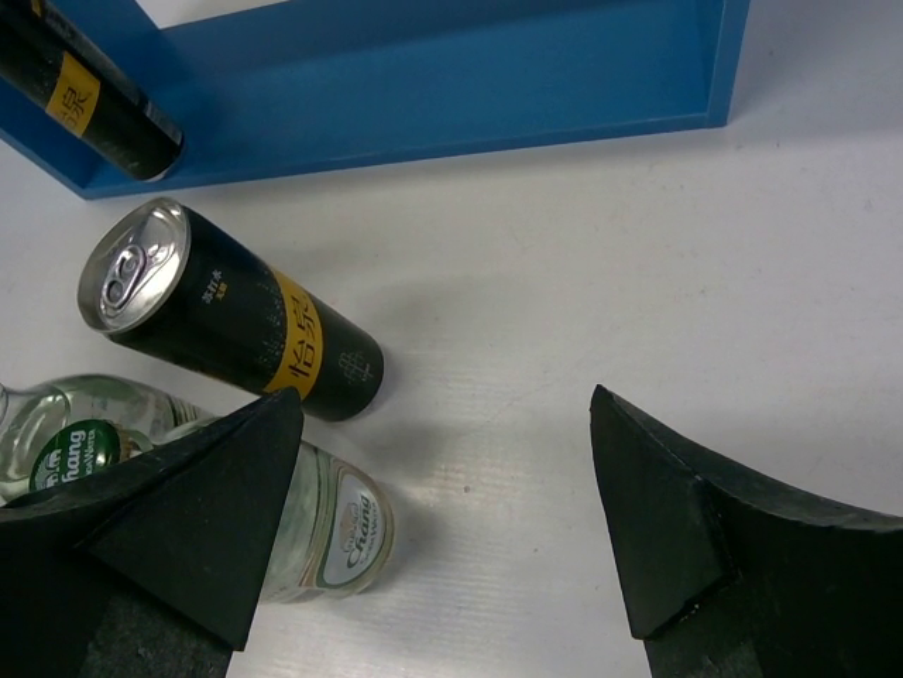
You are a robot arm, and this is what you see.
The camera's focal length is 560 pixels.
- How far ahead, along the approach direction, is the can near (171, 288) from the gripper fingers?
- 0.052 m in the pointing direction.
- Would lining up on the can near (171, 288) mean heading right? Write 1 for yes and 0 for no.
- 0
